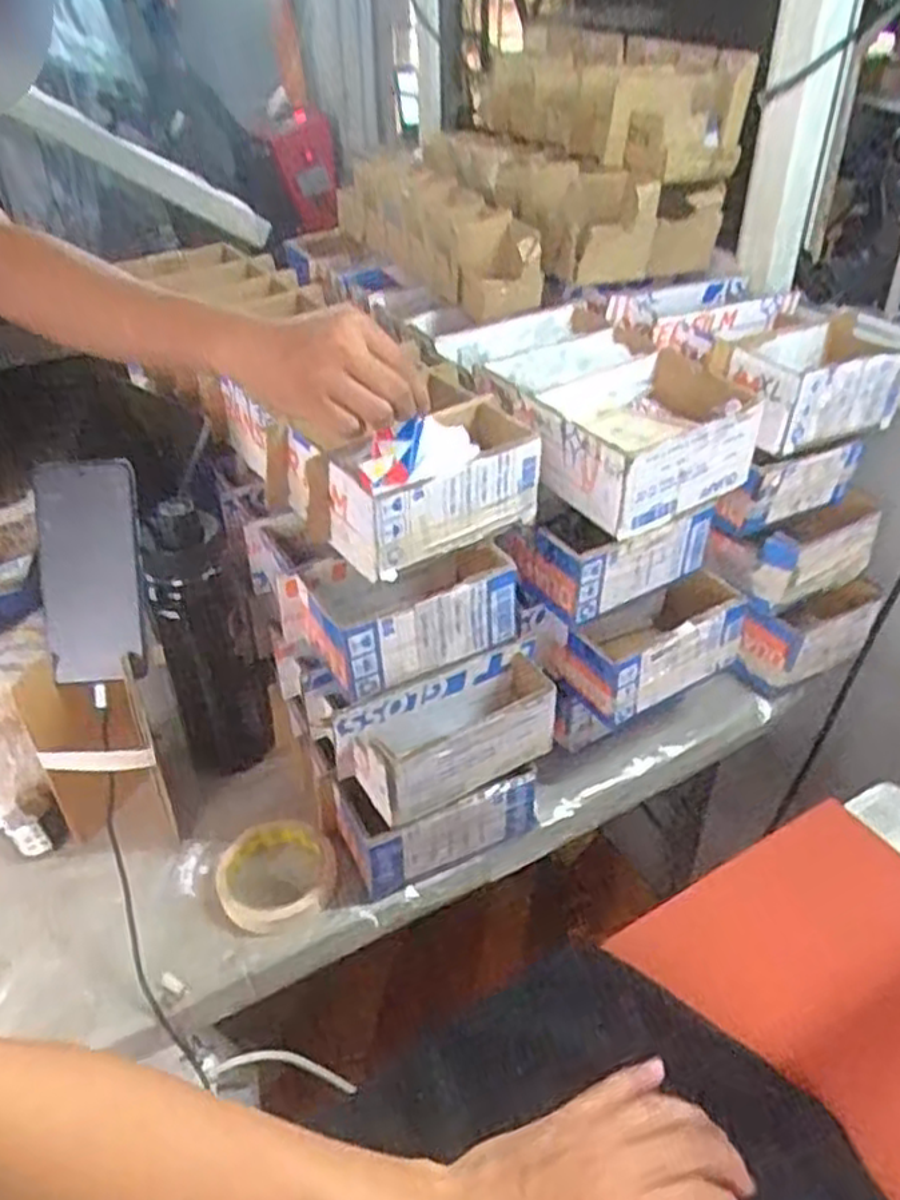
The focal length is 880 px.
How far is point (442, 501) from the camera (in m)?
0.648
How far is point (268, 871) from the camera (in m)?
0.727
